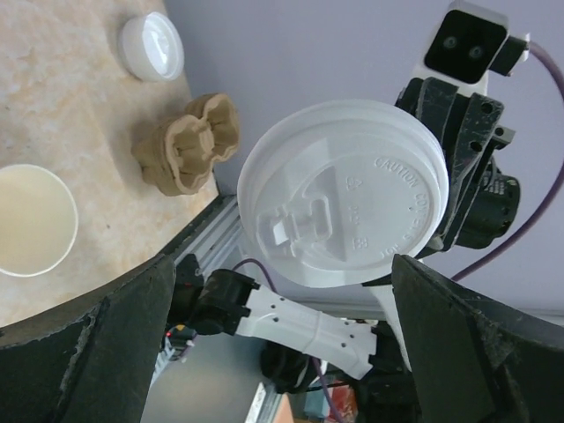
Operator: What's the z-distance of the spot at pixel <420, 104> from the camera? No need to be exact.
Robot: 0.24m
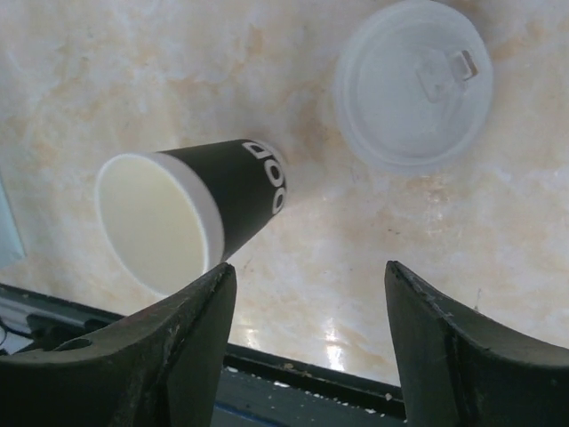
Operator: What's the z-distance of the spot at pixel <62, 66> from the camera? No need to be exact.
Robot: 0.39m
